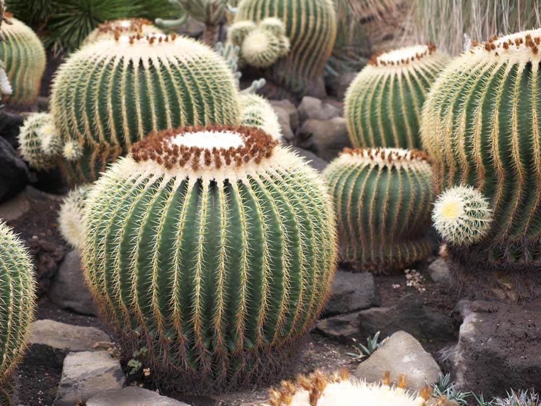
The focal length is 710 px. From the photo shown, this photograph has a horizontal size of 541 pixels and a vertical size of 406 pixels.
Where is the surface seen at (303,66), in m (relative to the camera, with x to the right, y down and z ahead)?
(0.38, -1.58, 8.22)

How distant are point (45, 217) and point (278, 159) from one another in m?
2.80

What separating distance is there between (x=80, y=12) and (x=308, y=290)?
528 cm

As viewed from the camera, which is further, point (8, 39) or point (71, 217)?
point (8, 39)

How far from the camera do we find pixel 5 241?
289 cm

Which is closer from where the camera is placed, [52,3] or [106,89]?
[106,89]

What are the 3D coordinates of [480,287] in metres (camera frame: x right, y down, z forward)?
(1.17, 0.47, 3.98)

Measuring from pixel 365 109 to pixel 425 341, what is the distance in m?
2.38

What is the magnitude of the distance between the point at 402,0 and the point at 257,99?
16.6ft

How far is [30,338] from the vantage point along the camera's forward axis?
362 cm

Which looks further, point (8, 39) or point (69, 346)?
point (8, 39)

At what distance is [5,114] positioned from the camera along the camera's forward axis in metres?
5.62

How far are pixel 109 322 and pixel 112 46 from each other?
191 centimetres

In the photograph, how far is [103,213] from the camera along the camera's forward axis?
321 cm

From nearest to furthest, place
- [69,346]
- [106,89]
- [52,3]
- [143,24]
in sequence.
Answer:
[69,346], [106,89], [143,24], [52,3]

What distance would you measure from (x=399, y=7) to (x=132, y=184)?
7672 mm

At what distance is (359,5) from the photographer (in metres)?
9.40

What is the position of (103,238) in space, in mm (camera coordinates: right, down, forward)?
(-753, 162, 3201)

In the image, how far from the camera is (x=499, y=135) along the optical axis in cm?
361

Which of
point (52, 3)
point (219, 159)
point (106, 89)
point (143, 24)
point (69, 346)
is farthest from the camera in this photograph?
point (52, 3)

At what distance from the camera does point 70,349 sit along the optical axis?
141 inches

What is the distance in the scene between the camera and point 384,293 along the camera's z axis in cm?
466

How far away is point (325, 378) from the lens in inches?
72.2
